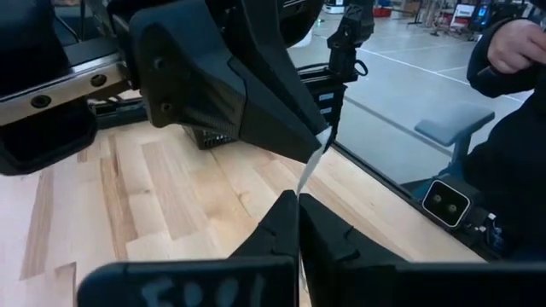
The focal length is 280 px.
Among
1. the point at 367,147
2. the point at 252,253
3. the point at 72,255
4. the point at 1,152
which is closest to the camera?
the point at 252,253

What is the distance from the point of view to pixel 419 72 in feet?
11.28

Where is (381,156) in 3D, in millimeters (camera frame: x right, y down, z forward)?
(727, 4, 1885)

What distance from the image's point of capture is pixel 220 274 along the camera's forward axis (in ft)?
0.12

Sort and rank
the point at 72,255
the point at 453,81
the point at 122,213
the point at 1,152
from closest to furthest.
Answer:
1. the point at 1,152
2. the point at 72,255
3. the point at 122,213
4. the point at 453,81

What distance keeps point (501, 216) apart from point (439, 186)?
38.7 cm

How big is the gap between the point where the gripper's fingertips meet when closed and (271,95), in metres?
0.04

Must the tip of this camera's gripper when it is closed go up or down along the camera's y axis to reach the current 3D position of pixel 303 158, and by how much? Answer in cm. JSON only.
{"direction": "up", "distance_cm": 1.8}

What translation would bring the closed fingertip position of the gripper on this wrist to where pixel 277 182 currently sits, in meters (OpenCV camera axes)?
(-0.007, 0.017, 0.269)

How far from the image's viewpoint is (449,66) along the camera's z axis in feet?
11.88

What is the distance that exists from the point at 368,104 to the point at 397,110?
0.847 ft

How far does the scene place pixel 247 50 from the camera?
0.12 meters

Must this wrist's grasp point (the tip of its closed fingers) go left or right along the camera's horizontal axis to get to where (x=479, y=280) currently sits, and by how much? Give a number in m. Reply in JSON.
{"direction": "right", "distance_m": 0.016}

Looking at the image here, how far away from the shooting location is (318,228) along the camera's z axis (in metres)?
0.07

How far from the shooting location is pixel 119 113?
48.6 cm

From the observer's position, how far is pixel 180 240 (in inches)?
11.50

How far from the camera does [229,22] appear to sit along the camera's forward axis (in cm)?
12.2

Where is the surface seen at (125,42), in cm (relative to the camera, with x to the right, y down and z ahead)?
(-5.6, -4.3, 10.2)

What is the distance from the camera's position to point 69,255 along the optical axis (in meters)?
0.27

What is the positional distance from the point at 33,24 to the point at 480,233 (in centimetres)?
38.1

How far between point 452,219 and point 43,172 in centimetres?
51.9

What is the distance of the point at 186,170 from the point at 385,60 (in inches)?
155.61

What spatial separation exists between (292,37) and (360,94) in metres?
2.75

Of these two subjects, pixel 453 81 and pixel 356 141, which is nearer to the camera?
pixel 356 141

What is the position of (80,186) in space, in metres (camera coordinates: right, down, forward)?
(-0.252, 0.039, 0.354)

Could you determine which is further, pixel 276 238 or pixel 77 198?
pixel 77 198

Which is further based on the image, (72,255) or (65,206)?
(65,206)
